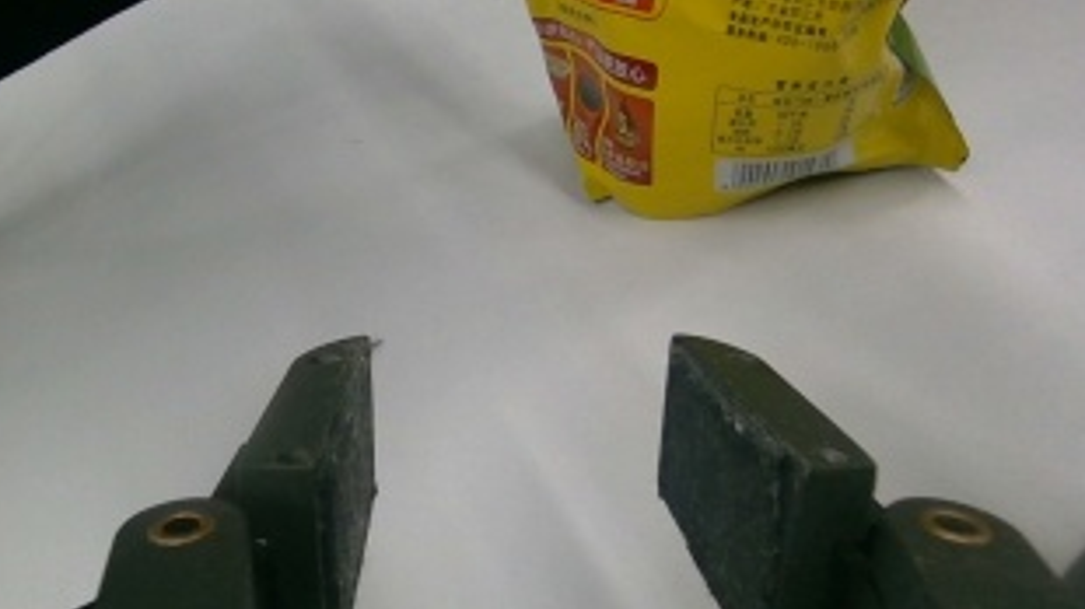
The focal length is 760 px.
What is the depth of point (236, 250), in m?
0.254
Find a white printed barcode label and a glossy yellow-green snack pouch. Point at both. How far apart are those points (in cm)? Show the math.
White printed barcode label: pixel (743, 176), depth ≈ 18.6 cm
Glossy yellow-green snack pouch: pixel (743, 85), depth ≈ 16.2 cm
Offset across the image ≈ 1.6 cm
Depth offset = 18.6 - 16.2 = 2.4 cm
Straight-line distance = √(offset across the image² + depth offset²) = √(1.6² + 2.4²) = 2.9 cm
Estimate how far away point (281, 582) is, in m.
0.073
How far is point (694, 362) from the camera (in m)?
0.096
